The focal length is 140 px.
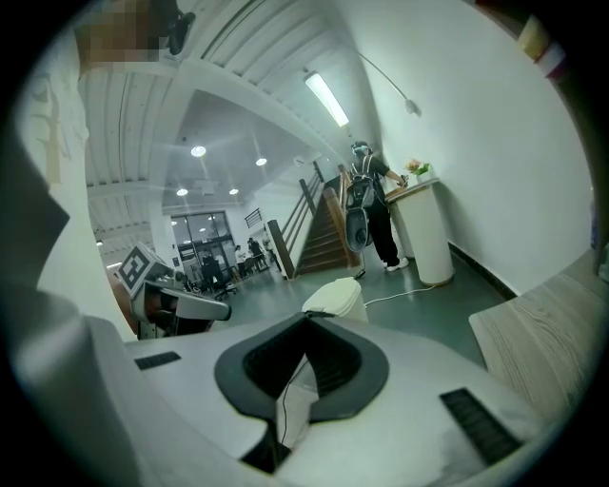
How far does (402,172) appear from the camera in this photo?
2.57 metres

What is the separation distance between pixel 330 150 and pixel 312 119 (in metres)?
1.20

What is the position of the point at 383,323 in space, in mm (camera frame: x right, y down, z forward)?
(535, 568, 830)

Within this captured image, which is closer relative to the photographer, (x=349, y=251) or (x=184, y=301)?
(x=184, y=301)

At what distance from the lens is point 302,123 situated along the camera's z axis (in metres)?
2.15

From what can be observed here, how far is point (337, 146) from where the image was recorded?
352.2 centimetres

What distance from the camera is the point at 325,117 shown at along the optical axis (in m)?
2.32

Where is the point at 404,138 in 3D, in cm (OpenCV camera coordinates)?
(126.7, -130.3, 136.1)

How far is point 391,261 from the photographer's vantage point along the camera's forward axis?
157.8 cm

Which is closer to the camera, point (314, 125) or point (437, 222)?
point (437, 222)

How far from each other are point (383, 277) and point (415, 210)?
87.3 centimetres

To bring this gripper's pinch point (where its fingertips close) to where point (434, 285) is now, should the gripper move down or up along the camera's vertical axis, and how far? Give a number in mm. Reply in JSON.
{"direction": "down", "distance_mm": 307}

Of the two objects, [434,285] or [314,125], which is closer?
[434,285]

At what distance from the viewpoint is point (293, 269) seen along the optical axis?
3309 millimetres

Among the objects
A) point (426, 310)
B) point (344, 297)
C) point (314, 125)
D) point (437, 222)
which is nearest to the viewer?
point (344, 297)

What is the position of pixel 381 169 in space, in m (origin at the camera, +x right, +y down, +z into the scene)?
(0.899, -0.843, 1.472)

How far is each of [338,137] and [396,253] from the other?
3.18 m

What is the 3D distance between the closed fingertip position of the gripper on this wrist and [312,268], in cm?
301.2

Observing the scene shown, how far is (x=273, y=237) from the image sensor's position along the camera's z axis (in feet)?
10.53

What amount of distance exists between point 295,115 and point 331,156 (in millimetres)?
1900

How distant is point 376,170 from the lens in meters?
1.49

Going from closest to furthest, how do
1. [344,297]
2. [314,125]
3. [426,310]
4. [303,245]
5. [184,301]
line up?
[184,301] < [344,297] < [426,310] < [314,125] < [303,245]

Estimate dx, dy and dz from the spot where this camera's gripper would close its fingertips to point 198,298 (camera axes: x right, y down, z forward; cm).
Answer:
(-14.3, 2.8, 6.1)

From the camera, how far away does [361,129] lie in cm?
297.2

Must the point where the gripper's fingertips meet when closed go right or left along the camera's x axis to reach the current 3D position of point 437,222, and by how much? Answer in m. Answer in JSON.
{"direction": "right", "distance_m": 0.987}

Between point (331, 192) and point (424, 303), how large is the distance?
6.467 feet

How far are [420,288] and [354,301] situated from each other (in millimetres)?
861
